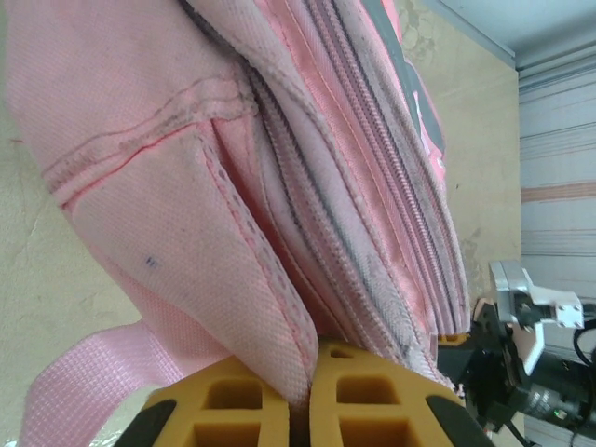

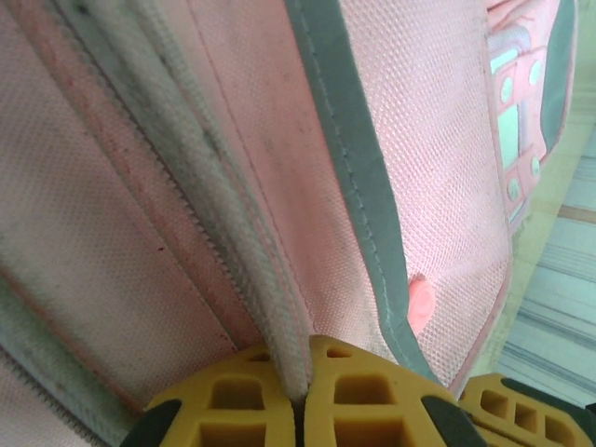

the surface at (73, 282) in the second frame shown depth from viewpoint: 6.5 centimetres
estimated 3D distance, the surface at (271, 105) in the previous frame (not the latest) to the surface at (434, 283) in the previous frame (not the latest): 5.8 centimetres
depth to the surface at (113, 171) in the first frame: 7.0 centimetres
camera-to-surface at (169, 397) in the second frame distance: 6.5 centimetres
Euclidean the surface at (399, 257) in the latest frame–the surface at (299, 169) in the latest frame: 4.4 centimetres
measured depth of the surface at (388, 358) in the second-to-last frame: 8.0 centimetres
